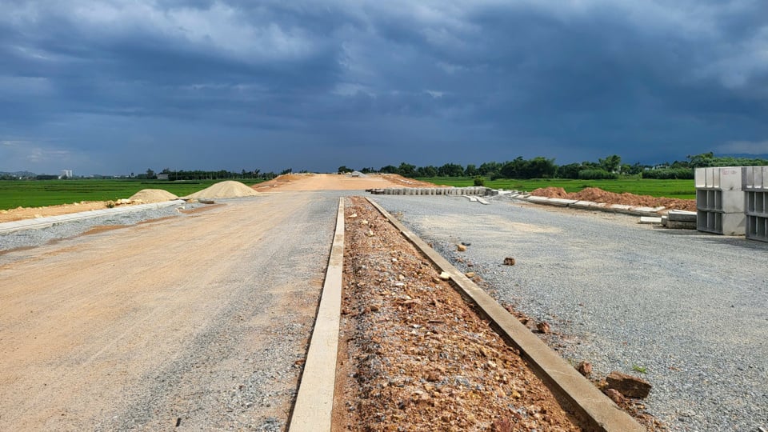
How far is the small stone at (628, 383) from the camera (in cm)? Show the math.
Opposite edges: (605, 379), (650, 392)
Real size ≈ 32.9 cm
Apparent size = √((650 - 605)² + (392 - 379)²) = 47 px
Focal length ≈ 530 px
Distance from the camera = focal length × real size / apparent size = 530 × 32.9 / 47 = 371.0 cm
